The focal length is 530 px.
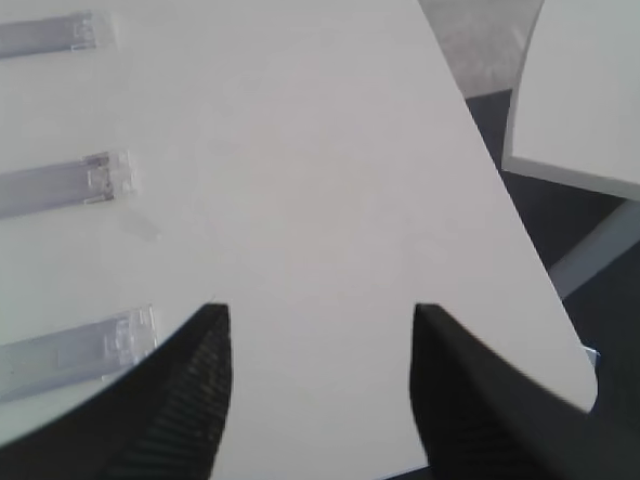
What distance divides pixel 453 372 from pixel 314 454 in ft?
0.810

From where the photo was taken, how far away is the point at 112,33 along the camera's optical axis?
1.455 feet

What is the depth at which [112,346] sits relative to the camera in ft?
1.090

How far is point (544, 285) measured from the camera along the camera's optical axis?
1.231 ft

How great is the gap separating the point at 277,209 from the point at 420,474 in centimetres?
19.6

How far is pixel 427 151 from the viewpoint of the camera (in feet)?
1.368

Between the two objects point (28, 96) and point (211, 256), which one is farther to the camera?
point (28, 96)

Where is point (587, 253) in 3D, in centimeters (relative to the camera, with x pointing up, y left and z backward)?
(-1.9, -39.0, -77.5)

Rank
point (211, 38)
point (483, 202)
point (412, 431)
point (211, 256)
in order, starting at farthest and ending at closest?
point (211, 38), point (483, 202), point (211, 256), point (412, 431)

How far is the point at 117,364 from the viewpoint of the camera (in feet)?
1.075

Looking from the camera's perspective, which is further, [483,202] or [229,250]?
[483,202]

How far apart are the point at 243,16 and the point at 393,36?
0.134 meters

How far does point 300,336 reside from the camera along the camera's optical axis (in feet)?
1.131

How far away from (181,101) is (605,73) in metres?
0.436

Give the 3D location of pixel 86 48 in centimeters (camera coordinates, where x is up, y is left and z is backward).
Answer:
(15.7, 19.1, -43.4)

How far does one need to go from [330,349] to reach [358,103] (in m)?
0.205

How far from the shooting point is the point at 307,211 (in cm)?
38.6

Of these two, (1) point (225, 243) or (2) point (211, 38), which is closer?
(1) point (225, 243)

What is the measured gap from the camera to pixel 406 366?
34.2cm

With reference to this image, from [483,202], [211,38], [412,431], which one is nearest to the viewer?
[412,431]

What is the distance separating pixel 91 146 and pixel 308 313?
20.5cm

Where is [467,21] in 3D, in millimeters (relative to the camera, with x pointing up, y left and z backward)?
(635, -427, -1530)

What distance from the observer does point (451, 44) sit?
1484 millimetres
